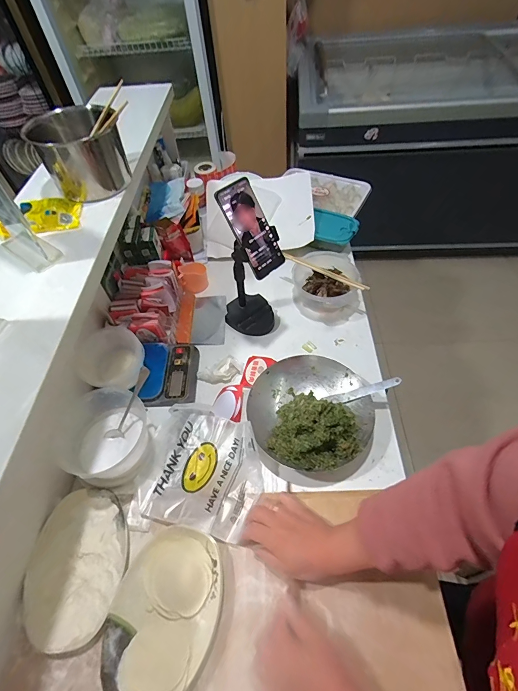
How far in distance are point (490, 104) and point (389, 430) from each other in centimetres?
159.1

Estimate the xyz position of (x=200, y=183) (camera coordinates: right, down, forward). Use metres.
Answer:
(-0.171, -0.475, 1.009)

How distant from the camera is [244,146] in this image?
1.923m

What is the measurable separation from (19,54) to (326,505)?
207.9 cm

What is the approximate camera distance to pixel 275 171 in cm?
202.3

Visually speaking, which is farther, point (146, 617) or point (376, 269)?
point (376, 269)

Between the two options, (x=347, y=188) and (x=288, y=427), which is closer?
(x=288, y=427)

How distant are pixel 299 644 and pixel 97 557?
1.029ft

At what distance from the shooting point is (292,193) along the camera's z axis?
36.80 inches

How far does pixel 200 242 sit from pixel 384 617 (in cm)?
88.8

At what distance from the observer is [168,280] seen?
31.82 inches

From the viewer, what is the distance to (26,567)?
492mm

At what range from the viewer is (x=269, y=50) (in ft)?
4.927

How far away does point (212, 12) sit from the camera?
1.421 meters

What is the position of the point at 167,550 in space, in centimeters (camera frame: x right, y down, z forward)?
(-13.1, 29.4, 49.5)

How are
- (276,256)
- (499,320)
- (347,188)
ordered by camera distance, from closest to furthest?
(276,256) < (347,188) < (499,320)

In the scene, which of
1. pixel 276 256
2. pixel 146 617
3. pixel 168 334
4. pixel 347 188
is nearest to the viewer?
pixel 146 617

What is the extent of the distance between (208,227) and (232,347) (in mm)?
400

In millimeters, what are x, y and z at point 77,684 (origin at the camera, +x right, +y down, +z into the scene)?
(-231, 432, 439)

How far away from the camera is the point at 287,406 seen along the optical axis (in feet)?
2.089

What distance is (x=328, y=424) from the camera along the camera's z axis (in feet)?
1.863

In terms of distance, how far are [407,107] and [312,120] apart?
0.373 m

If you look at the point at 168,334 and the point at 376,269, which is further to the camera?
the point at 376,269
